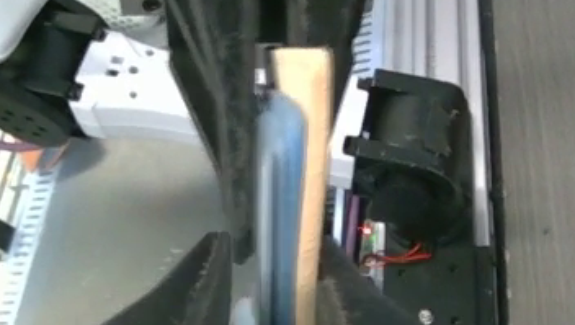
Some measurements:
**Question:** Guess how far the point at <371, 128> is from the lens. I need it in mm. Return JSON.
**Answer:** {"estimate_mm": 456}

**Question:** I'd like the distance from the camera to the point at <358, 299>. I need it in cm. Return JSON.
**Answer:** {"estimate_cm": 10.3}

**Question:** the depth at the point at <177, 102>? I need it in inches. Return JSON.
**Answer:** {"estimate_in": 18.0}

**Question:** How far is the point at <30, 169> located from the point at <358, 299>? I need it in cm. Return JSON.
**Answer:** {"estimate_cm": 76.0}

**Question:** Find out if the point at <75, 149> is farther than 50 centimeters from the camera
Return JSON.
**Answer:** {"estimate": true}

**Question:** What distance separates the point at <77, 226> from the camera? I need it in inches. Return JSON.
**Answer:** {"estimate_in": 28.8}

